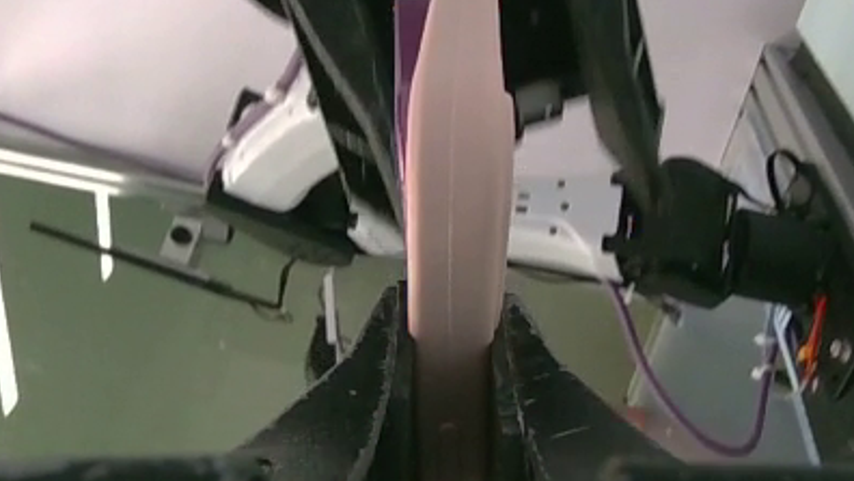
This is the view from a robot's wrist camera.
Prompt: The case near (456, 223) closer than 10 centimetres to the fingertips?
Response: yes

